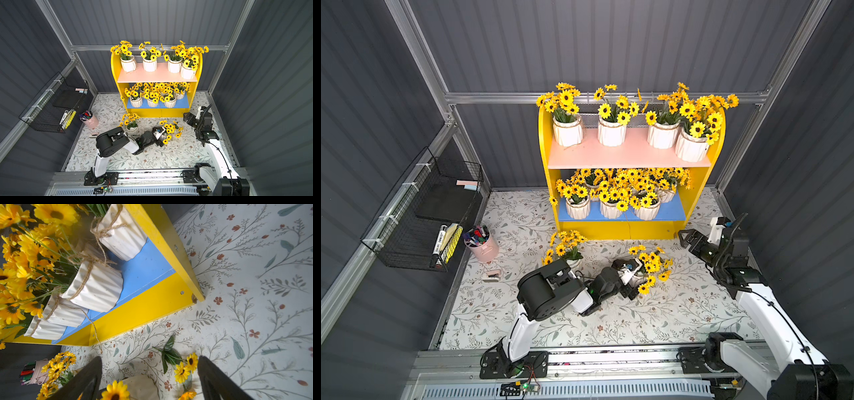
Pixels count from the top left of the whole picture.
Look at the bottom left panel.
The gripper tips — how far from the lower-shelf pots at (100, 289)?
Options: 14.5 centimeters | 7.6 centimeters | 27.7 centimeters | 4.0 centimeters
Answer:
14.5 centimeters
